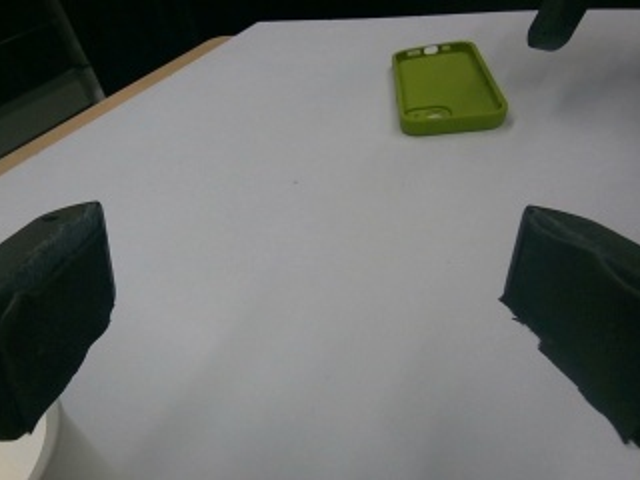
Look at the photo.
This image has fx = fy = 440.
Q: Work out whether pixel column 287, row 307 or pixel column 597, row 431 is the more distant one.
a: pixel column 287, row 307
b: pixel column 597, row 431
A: a: pixel column 287, row 307
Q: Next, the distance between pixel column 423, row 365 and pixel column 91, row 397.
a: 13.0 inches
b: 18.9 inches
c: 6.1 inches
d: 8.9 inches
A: c: 6.1 inches
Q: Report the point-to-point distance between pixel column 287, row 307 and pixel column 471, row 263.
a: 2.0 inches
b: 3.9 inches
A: b: 3.9 inches
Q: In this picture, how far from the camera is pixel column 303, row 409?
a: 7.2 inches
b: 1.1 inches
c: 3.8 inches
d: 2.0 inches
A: a: 7.2 inches
